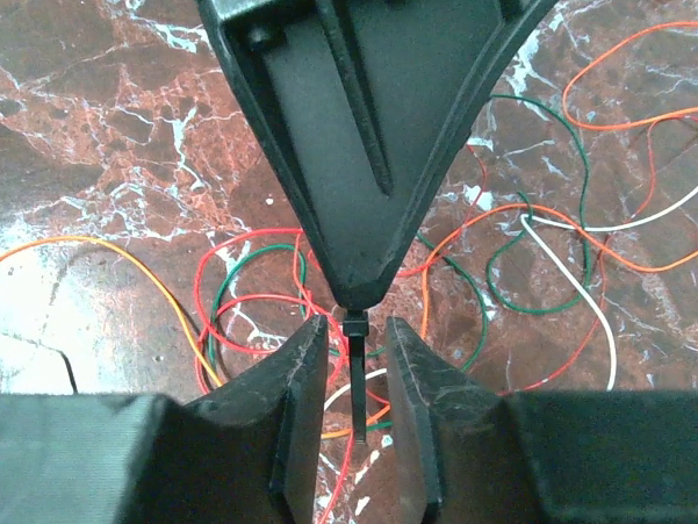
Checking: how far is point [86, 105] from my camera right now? 0.257 metres
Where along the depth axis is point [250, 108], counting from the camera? 0.100 metres
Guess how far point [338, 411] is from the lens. 0.225 metres
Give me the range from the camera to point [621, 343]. 0.255 metres
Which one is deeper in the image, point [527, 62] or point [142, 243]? point [527, 62]
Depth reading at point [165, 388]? 0.219 metres
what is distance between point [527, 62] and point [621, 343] 0.192 metres
